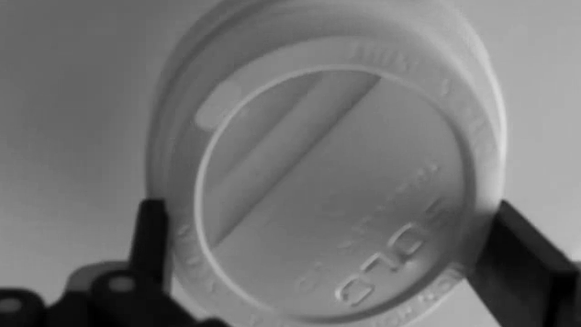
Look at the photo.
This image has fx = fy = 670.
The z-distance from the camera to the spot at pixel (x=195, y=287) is 167 mm.
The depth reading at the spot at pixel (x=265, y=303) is 172 mm.
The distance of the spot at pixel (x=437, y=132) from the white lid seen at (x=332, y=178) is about 26 mm.
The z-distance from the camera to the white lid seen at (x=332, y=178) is 163 mm.
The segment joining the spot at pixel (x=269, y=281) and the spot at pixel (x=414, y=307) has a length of 37 mm.
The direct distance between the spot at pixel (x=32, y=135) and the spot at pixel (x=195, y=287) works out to 62 mm.
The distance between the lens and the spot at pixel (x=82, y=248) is 193 mm.
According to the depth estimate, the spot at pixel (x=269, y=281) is 170 mm from the camera.
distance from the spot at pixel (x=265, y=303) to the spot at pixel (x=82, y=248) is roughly 60 mm
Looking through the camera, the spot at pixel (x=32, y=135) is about 178 mm away.
